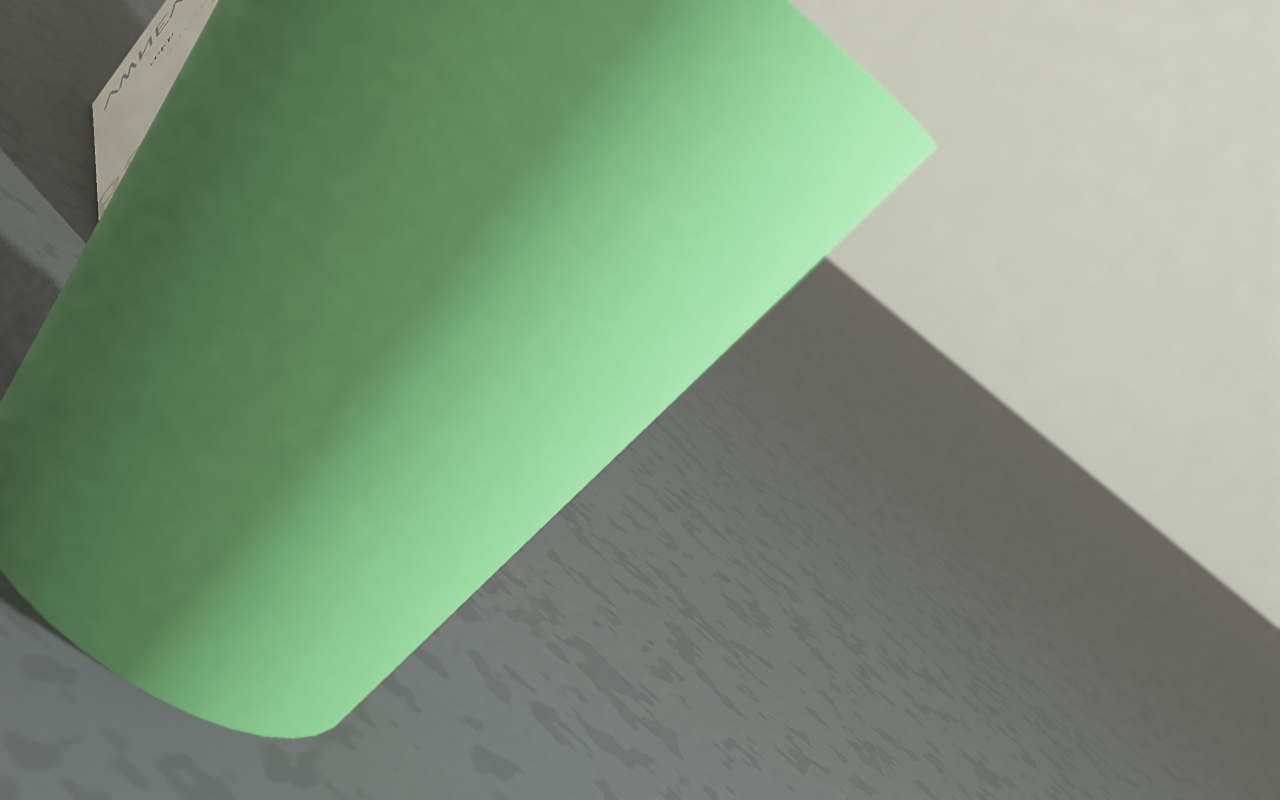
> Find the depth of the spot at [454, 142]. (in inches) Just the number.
6
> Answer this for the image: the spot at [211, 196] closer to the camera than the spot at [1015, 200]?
yes
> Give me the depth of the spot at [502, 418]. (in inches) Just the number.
7
